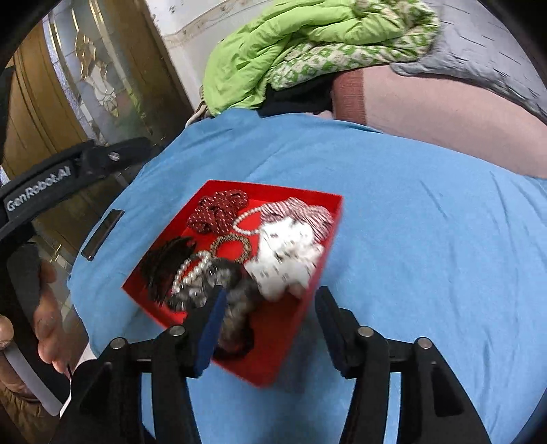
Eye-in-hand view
Give the 3D distance separating pixel (401, 212) and pixel (395, 136).
(A) 27 cm
(B) 39 cm
(A) 27 cm
Let me know whether pixel (377, 390) is farther from the camera than 2.8 cm.
(A) Yes
(B) No
(A) Yes
Which object, pixel (142, 265) or pixel (356, 114), has more distance to the camera?
(A) pixel (142, 265)
(B) pixel (356, 114)
(B) pixel (356, 114)
Compared to pixel (136, 150), how much farther from the lens is pixel (395, 136)?
(A) 51 cm
(B) 29 cm
(B) 29 cm
